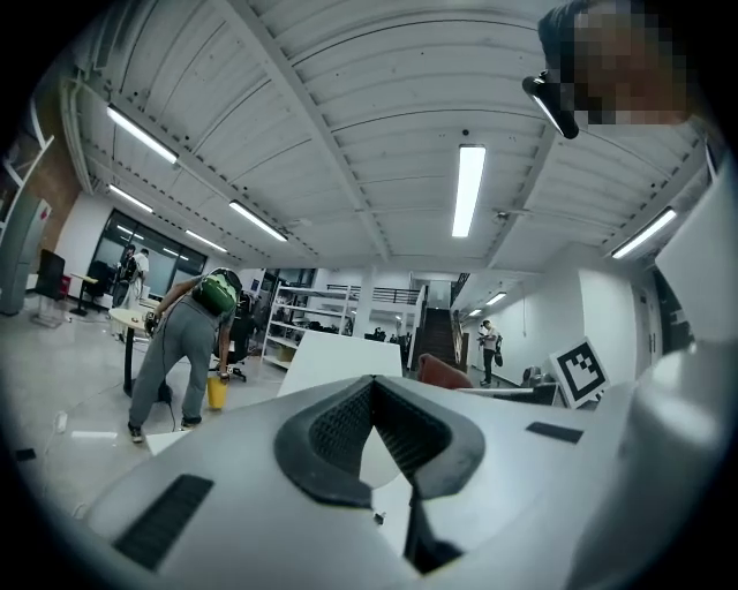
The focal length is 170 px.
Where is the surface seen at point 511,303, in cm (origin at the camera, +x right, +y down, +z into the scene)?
(362.9, 22.8, 372.4)

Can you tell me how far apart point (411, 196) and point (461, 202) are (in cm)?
77.1

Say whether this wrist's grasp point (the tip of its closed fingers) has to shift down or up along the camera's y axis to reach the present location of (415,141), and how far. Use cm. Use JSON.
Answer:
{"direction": "up", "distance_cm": 151.5}

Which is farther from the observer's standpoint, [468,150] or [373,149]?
[373,149]

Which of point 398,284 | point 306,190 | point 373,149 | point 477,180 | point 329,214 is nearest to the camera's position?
point 477,180

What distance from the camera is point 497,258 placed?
2529 millimetres

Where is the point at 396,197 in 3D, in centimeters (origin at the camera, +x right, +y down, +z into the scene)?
(35.3, -127.4, 209.3)

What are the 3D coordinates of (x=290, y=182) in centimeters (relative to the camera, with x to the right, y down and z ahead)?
(-109.5, -155.9, 205.2)

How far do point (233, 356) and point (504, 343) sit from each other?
5.770 meters

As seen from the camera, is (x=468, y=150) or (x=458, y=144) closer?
(x=468, y=150)

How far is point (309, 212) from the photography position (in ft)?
8.779

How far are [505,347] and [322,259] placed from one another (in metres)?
5.221

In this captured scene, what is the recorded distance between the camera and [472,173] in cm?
111.6

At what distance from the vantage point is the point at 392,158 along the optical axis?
5.095ft

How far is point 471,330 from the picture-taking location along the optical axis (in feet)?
15.284

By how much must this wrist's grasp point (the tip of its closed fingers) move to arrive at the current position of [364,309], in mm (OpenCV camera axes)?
(-91, 244, 3393)

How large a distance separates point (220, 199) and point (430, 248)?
13.111ft

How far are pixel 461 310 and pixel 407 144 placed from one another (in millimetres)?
4483

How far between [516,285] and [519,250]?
166.2cm

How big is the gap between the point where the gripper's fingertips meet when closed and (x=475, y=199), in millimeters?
1844

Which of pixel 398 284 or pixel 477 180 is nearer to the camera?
pixel 477 180

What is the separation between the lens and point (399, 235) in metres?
2.926

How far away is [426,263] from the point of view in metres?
3.385

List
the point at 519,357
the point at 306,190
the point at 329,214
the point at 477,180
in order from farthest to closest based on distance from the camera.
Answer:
the point at 519,357 → the point at 329,214 → the point at 306,190 → the point at 477,180

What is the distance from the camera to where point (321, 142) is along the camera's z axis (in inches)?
50.37

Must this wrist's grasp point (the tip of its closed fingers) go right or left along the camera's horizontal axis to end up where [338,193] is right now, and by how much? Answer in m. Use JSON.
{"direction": "left", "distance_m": 0.430}

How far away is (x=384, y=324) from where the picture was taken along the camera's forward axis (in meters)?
6.349
